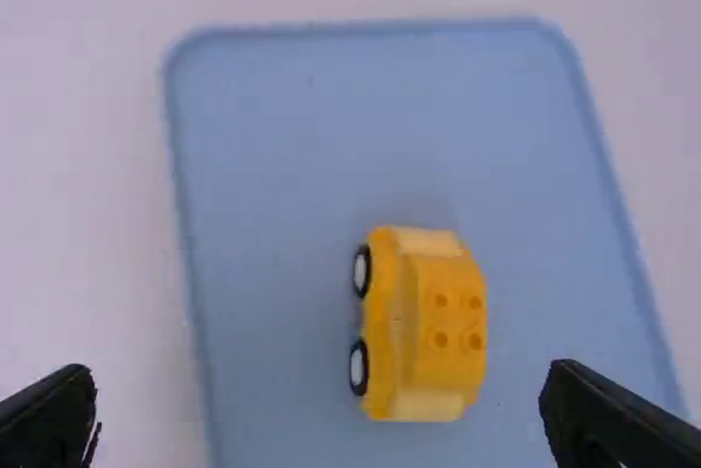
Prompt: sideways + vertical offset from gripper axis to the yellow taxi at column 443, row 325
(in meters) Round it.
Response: 0.05 m right, 0.06 m down

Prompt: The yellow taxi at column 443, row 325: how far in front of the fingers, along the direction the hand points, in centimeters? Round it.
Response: 9 cm

